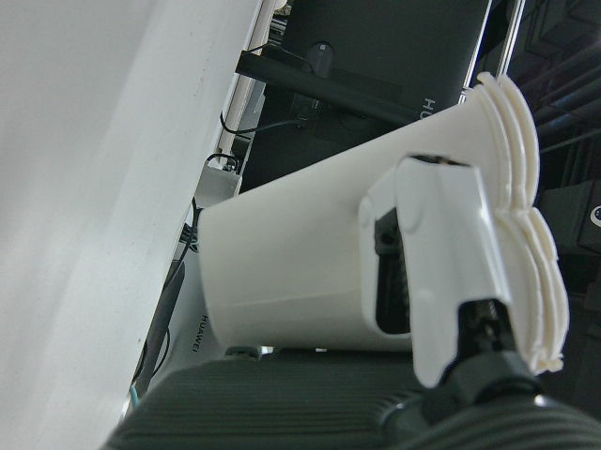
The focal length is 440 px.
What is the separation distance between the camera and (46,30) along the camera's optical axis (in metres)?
0.159

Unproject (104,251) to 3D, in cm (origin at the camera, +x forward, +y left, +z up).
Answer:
(28.4, 12.9, -1.5)

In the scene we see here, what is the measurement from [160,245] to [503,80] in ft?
1.178

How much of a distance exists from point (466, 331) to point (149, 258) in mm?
358

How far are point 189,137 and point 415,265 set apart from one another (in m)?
0.350

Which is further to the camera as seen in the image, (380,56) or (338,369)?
(380,56)

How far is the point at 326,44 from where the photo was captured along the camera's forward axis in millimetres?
734

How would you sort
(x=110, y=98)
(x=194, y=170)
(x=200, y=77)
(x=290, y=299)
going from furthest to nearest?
(x=194, y=170)
(x=200, y=77)
(x=110, y=98)
(x=290, y=299)

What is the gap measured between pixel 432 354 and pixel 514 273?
0.053 m

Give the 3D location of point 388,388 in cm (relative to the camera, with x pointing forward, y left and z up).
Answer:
(10.4, -2.1, -3.8)

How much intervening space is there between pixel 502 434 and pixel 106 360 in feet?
1.186

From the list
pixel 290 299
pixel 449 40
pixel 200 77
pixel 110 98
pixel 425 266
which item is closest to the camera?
pixel 425 266

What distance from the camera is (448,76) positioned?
723mm

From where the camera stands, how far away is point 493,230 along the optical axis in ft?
0.303

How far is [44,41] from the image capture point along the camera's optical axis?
0.524ft

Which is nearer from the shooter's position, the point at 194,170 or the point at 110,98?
the point at 110,98

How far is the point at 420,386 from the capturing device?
0.105 meters

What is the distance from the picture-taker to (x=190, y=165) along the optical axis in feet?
1.448

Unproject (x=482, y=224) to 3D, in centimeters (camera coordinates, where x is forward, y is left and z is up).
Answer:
(9.1, -3.8, 0.1)

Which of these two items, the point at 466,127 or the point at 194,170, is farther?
the point at 194,170

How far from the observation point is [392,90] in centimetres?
72.7

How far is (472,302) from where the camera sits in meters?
0.087

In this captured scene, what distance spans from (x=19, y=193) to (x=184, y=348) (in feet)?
2.395
